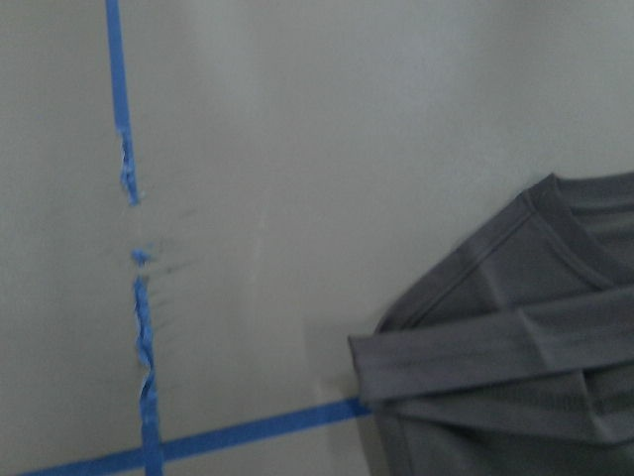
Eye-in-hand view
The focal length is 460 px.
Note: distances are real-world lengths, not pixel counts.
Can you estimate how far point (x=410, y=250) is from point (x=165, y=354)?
150 millimeters

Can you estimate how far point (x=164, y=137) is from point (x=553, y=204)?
247 millimeters

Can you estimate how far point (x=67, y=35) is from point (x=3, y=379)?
241 millimeters

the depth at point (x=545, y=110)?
301 millimeters

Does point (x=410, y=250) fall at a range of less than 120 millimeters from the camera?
no

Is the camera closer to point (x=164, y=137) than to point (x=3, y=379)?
no

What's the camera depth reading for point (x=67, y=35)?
335 millimeters

